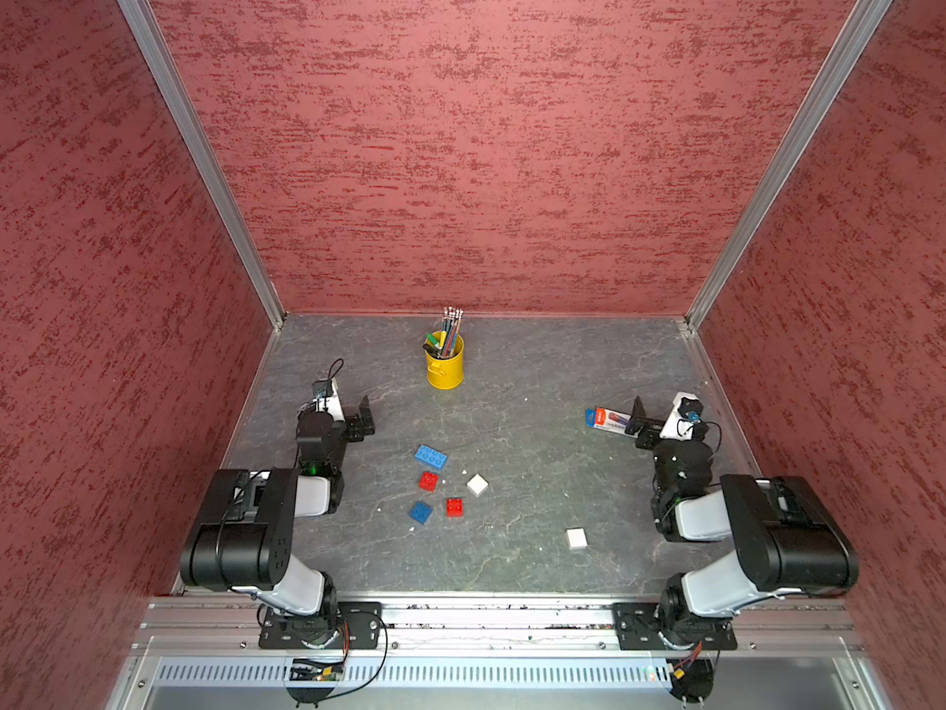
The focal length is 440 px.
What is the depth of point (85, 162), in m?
0.64
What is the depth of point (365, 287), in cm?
119.6
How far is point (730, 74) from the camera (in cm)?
79.6
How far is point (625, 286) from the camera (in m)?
1.19
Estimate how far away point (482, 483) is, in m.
0.91
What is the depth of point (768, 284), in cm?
97.8
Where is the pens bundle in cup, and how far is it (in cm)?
(441, 345), 101.8 cm
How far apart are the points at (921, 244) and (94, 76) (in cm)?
126.2
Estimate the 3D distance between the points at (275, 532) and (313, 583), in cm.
22.5
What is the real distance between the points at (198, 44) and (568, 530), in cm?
111.5
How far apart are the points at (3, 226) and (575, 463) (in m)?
0.99
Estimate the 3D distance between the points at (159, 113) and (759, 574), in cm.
115.5
